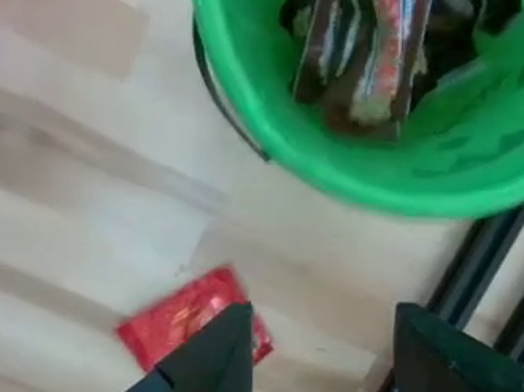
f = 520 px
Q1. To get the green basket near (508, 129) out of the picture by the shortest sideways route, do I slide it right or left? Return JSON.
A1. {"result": "right"}

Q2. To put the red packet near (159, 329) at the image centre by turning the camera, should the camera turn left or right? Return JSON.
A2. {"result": "left"}

